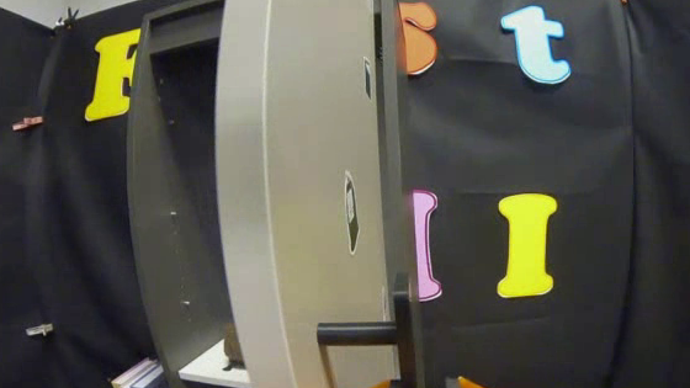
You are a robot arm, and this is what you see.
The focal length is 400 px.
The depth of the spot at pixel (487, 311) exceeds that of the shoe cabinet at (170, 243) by 386 mm.
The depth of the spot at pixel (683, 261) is 713 mm.
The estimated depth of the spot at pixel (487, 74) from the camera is 950 mm.
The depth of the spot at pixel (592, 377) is 916 mm.
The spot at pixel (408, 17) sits 980 mm from the camera.
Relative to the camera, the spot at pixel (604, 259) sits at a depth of 913 mm.
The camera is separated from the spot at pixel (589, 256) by 920 mm.
